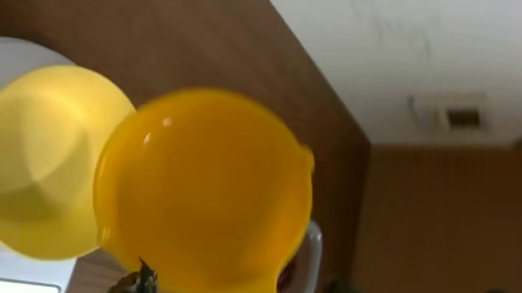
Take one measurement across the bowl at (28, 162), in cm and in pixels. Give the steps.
Real size ≈ 11.2 cm
Opposite edges: (18, 251), (67, 67)
Apparent size = √((67 - 18)² + (251 - 67)²) = 190 px
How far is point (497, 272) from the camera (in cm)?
77.0
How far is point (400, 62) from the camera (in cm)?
66.6
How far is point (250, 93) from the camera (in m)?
0.569
